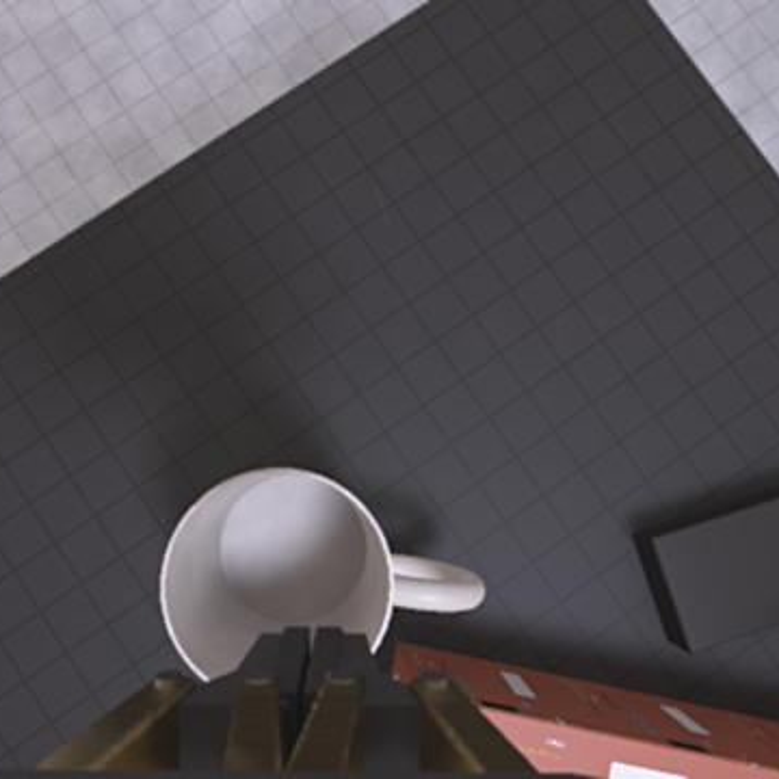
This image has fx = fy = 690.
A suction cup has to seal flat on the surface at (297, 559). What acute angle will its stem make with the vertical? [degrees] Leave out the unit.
0
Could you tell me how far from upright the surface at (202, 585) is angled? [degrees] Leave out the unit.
3
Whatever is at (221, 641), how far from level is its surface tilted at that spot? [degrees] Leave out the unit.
87
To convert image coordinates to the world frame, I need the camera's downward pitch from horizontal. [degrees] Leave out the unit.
83
